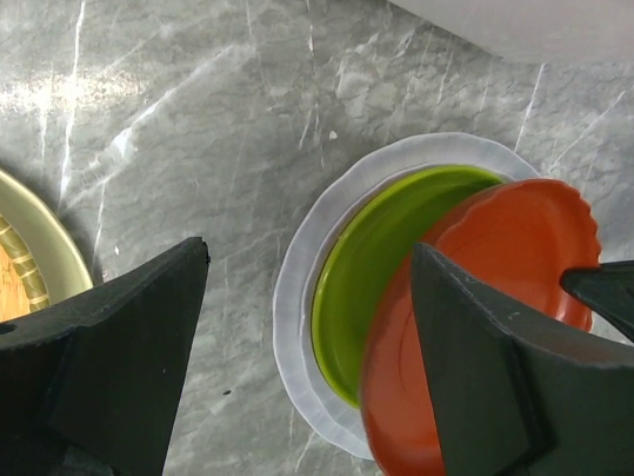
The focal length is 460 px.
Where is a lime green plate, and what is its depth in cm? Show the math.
Location: (364, 260)
Edge pixels: (319, 367), (448, 166)
Apparent span = sqrt((448 - 319)**2 + (367 - 166)**2) = 239 px
Real span ~ 12.2 cm
Distance from the camera = focal length * real span / apparent span = 460 * 12.2 / 239 = 23.5 cm
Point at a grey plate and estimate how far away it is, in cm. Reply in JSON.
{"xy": [334, 420], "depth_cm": 26.4}
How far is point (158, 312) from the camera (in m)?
0.11
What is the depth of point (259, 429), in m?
0.30
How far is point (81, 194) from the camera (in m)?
0.25
